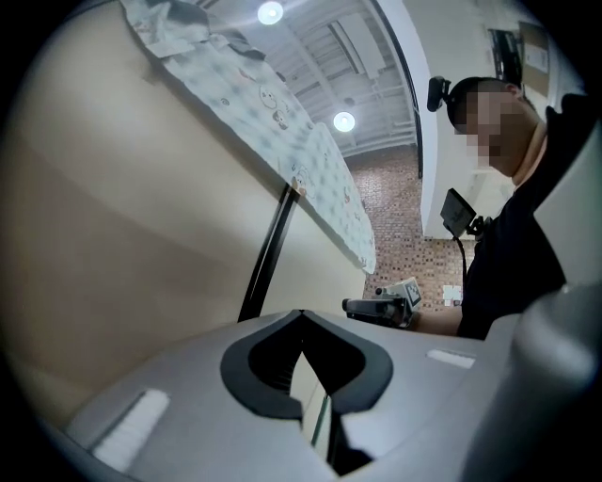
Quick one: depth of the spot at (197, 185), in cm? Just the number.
19.0
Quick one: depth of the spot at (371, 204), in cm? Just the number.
290.2
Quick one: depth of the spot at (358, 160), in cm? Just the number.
364.4
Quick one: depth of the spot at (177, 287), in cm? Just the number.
16.3
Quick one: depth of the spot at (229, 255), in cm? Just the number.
23.5
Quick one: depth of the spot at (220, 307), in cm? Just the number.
21.3
